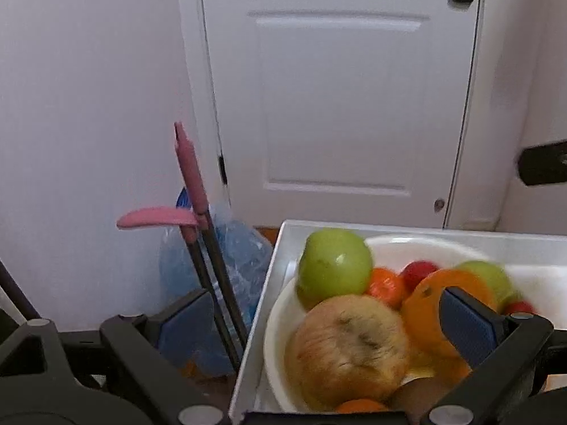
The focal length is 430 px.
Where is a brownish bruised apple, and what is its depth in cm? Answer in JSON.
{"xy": [348, 350], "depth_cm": 22.1}
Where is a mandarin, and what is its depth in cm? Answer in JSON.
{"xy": [385, 281], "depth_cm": 29.9}
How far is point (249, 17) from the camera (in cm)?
108.4
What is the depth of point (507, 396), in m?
0.066
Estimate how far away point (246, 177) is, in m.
1.409
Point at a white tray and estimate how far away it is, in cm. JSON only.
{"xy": [532, 244], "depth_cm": 34.3}
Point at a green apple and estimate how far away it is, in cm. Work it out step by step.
Pixel: (335, 267)
Opposite edges: (297, 274), (371, 253)
Size in pixels = √((371 − 297)² + (274 − 253)²) = 77 px
Real size ≈ 5.2 cm
Distance = focal length × real size / size in pixels = 430 × 5.2 / 77 = 29.0 cm
